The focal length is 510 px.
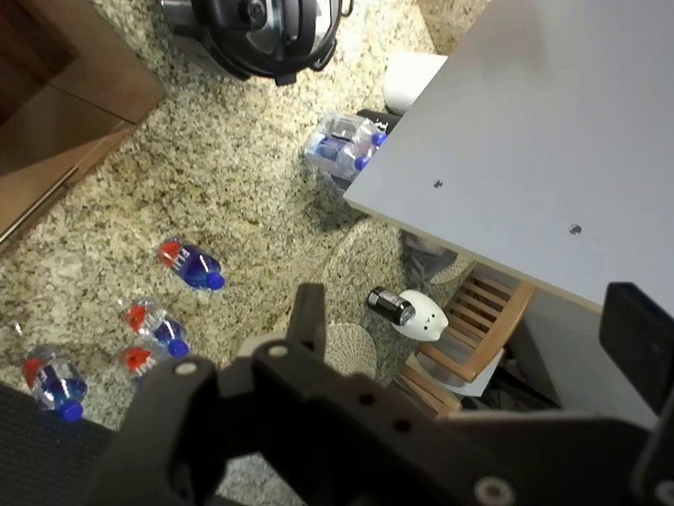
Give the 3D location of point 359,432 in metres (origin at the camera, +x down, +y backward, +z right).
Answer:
(0.029, -0.084, 0.004)

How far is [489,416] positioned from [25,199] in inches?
44.15

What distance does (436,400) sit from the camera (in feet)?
6.451

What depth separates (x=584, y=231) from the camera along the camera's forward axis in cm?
34.7

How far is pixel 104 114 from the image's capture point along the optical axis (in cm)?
111.0

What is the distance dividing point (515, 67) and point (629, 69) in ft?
0.322

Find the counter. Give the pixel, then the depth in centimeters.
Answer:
[255,176], 110.4 centimeters

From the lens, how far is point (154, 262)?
3.369 feet

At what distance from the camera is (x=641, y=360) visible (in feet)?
0.440

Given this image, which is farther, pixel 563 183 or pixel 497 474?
pixel 563 183

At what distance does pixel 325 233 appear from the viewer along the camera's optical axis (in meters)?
1.283

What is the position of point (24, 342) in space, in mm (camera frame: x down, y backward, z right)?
(154, -925, -535)

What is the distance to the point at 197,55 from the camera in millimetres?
834

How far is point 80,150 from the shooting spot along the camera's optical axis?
1.044 metres

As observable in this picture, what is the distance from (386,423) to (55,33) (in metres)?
1.656

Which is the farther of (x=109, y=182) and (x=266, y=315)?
(x=266, y=315)

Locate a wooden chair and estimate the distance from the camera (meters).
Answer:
[488,323], 1.699 meters

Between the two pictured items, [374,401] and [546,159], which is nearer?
[374,401]

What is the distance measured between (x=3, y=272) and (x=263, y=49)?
551 mm
